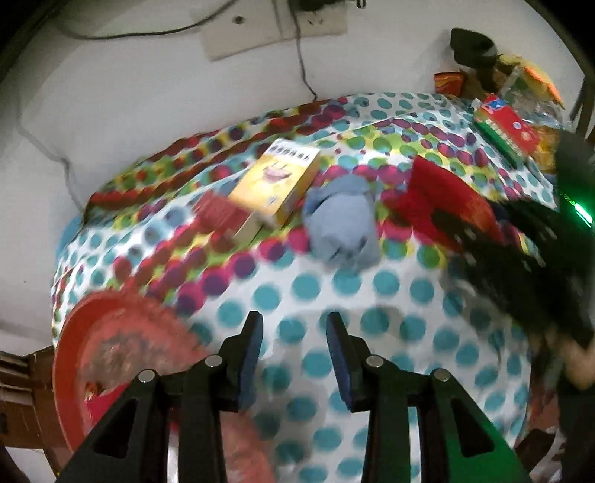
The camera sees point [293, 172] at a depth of 200 mm.
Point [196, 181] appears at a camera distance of 245 mm.
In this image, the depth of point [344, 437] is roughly 137 mm.
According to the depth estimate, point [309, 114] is 270 mm from the camera.
